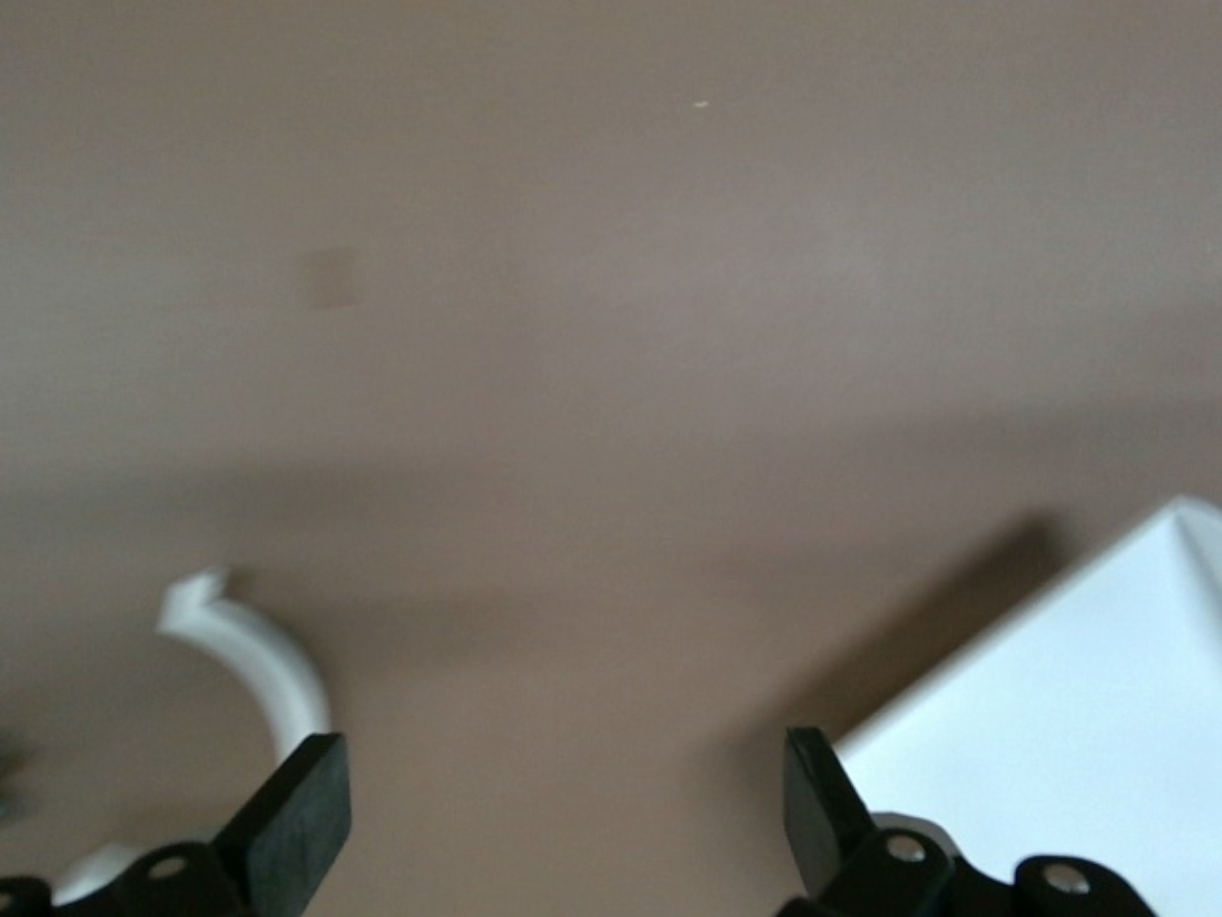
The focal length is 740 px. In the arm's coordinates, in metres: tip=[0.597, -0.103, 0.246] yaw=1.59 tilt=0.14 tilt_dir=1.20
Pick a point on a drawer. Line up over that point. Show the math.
Drawer: pixel (1089, 726)
Where the gripper would land: (540, 515)
Error right in the picture ≈ 0.334 m
Error up in the picture ≈ -0.144 m
Picture right, in the arm's axes = (cos(yaw), sin(yaw)) = (cos(1.59), sin(1.59)) = (-0.019, 1.000)
Picture up, in the arm's axes = (-sin(yaw), cos(yaw)) = (-1.000, -0.019)
Move = error right × picture right + error up × picture up = 0.334 × (-0.019, 1.000) + (-0.144) × (-1.000, -0.019) = (0.138, 0.337) m
New position = tip + move = (0.597, -0.103) + (0.138, 0.337) = (0.735, 0.234) m
Distance to move = √(0.138² + 0.337²) = 0.364 m
Lined up before the move (within 0.02 m)? 0.364 ≥ 0.02, so no
